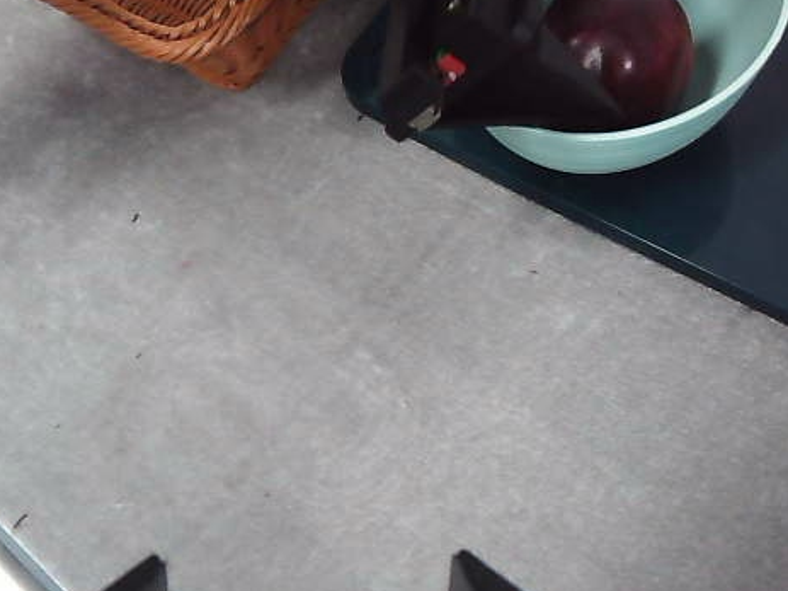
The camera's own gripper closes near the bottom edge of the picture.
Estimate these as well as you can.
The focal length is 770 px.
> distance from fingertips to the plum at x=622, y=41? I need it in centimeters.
23.9 cm in a straight line.
